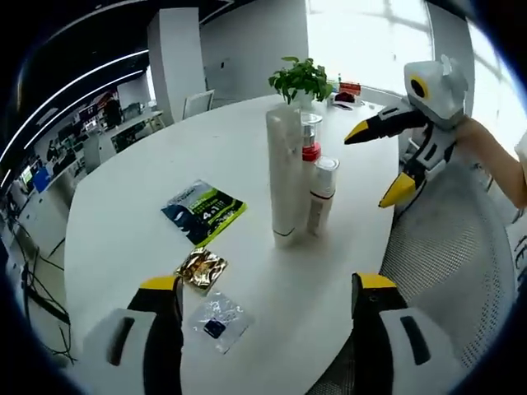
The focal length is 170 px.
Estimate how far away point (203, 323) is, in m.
0.161
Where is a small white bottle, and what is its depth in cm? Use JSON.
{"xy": [324, 177], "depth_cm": 18.9}
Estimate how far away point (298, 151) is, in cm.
17.3
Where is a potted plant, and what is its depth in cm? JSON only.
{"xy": [302, 82], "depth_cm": 81.1}
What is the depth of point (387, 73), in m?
1.380
